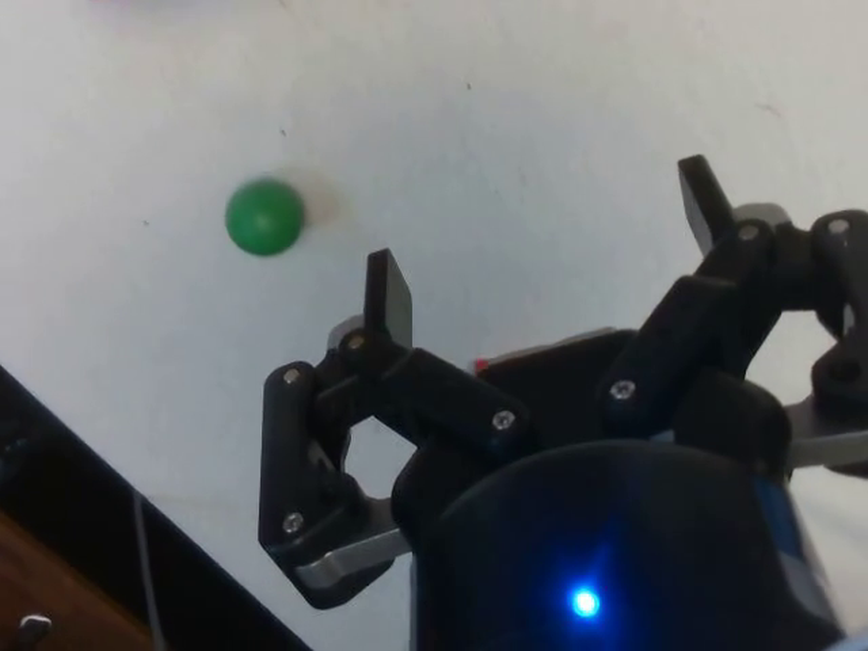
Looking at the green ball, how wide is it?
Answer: Somewhere near 4.2 cm.
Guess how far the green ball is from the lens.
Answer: I'd say 45.0 cm.
